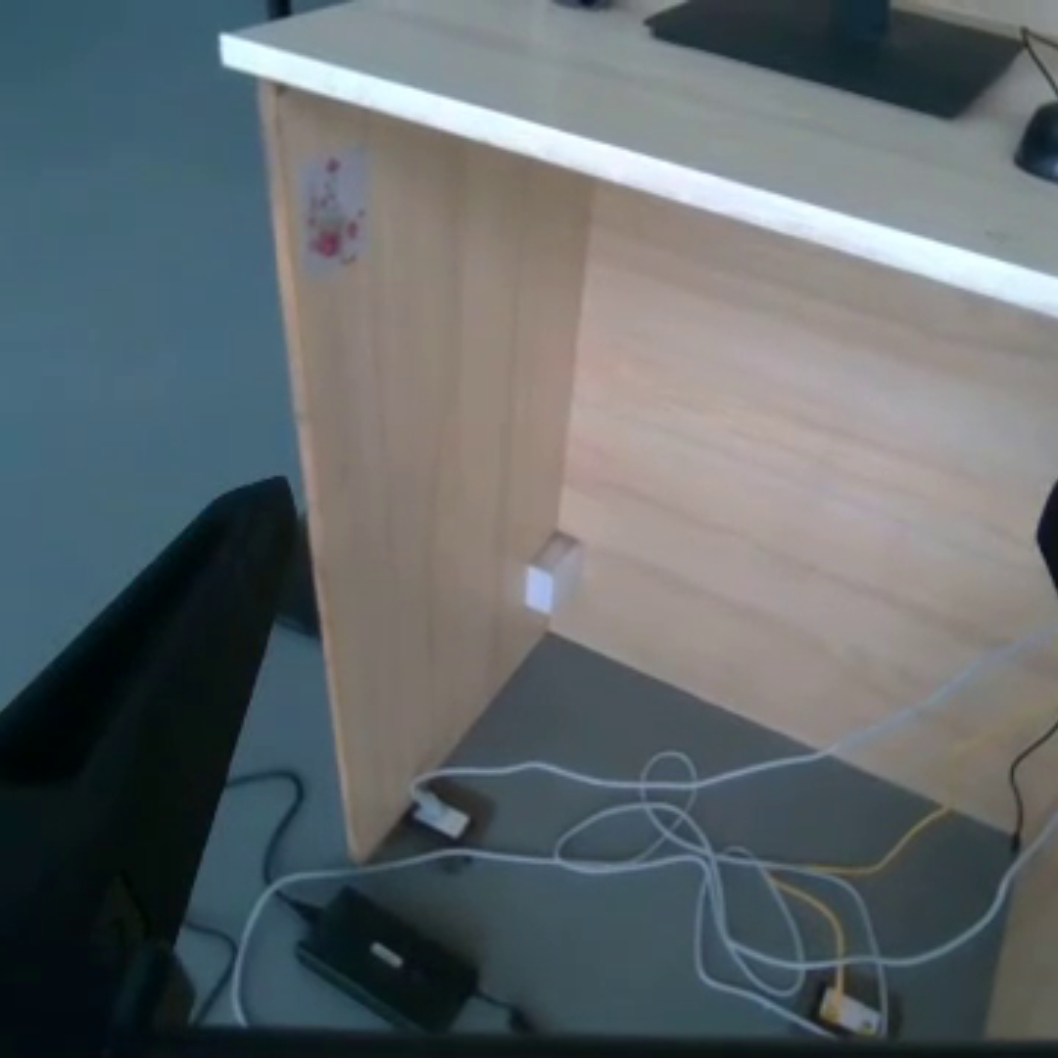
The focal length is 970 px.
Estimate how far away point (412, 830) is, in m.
1.235
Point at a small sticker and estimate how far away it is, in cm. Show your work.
Location: (333, 174)
Endpoints: (333, 157), (333, 268)
Size in pixels = 268 - 157 = 111 px
Actual size ≈ 7.4 cm
Distance = focal length × actual size / size in pixels = 970 × 7.4 / 111 = 64.7 cm
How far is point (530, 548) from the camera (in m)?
1.250
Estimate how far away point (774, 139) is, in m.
0.503
